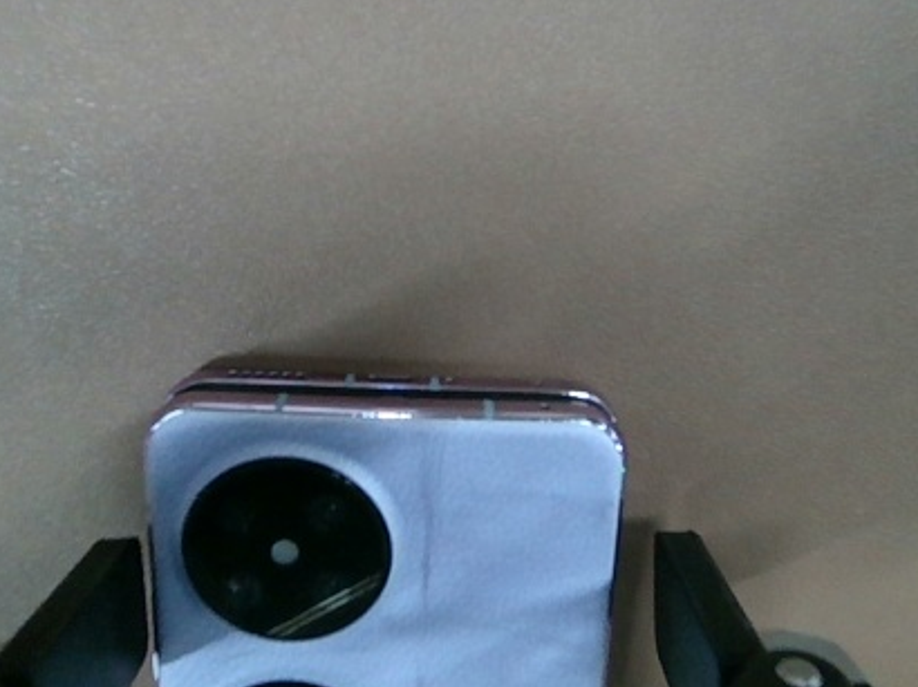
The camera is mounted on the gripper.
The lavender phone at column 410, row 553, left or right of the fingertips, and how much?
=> Right: 0.3 cm
